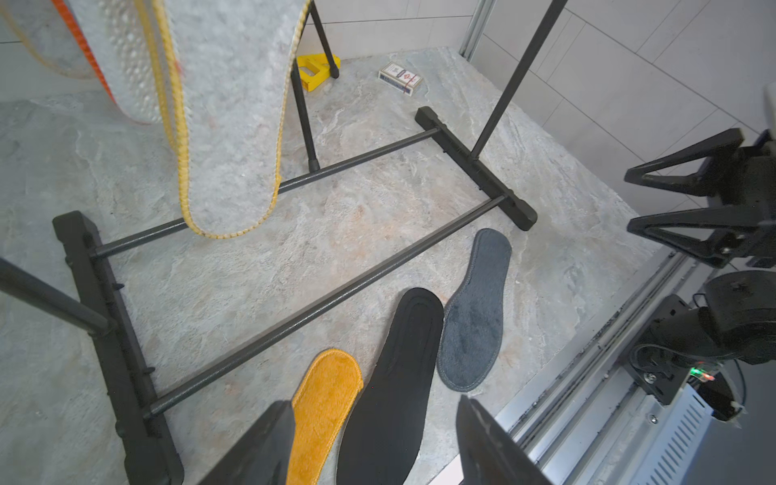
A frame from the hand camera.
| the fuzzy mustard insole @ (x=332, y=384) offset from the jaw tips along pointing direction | 0.139 meters |
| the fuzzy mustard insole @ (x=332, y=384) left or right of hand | left |
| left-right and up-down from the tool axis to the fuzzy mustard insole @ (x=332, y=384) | 0.048 meters to the left; 0.162 meters down |
